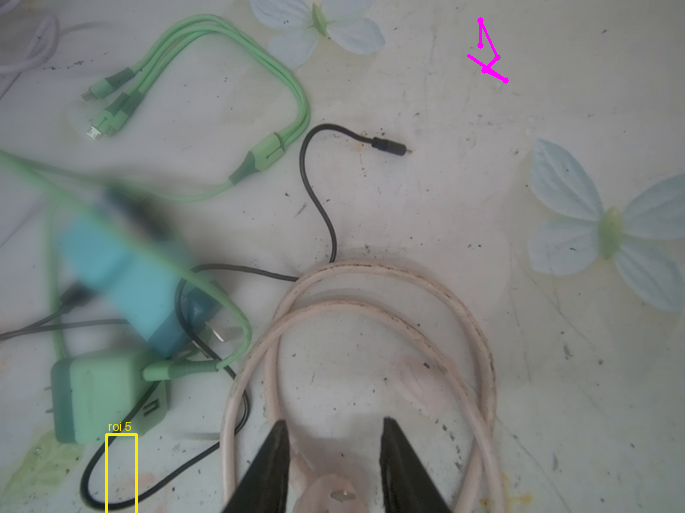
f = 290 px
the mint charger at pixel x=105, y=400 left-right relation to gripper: left
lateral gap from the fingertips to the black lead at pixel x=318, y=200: 0.8 cm to the left
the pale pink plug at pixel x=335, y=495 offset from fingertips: 0.2 cm to the right, 6.3 cm down, 1.5 cm forward
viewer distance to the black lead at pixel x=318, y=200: 18.8 cm
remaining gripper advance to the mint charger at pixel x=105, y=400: 4.0 cm
